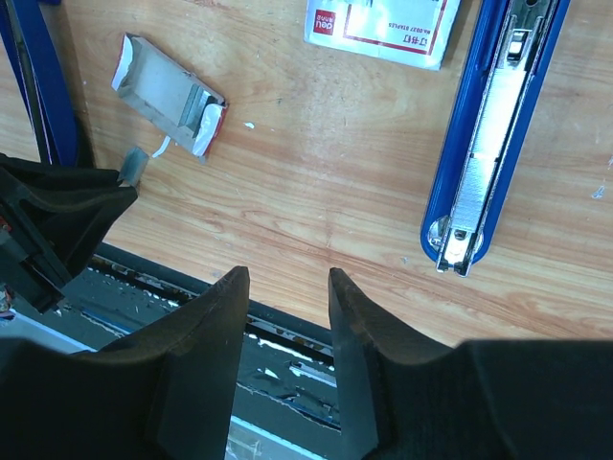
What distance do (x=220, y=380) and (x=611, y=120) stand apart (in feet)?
0.636

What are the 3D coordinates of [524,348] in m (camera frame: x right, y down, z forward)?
(0.020, 0.011, 0.033)

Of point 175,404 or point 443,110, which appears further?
point 443,110

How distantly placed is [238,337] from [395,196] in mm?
131

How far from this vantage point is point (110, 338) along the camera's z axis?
393mm

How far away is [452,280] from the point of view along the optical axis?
22.6 cm

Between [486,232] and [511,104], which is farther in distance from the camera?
[486,232]

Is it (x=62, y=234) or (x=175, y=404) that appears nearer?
(x=175, y=404)

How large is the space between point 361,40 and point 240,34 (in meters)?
0.073

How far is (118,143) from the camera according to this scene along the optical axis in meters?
0.278

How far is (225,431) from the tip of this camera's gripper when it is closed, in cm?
6.0

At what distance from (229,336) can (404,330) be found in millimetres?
51

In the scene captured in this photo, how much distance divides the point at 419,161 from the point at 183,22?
159 mm

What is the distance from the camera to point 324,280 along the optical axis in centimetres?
26.3

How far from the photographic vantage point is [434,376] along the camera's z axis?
1.61 inches

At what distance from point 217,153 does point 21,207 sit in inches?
4.45

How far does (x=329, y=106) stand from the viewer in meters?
0.208

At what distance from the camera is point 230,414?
112 millimetres

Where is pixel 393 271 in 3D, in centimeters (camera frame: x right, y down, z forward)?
(5.7, 2.8, 23.9)

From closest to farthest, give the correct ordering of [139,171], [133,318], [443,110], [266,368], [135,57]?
[443,110]
[135,57]
[139,171]
[266,368]
[133,318]

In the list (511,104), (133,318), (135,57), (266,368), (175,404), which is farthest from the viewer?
(133,318)

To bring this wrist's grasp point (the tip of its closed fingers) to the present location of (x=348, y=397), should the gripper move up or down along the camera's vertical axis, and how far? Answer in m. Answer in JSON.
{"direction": "down", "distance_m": 0.020}

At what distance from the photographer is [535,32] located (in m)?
0.139

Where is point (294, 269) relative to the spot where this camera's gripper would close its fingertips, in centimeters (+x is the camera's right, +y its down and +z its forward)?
(0.0, 1.1, 11.9)

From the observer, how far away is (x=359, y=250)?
24.1 cm

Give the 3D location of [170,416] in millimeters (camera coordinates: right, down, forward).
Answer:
(-22, 32, 62)

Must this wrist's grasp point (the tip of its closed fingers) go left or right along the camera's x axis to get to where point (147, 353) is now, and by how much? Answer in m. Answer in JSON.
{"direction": "left", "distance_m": 0.021}
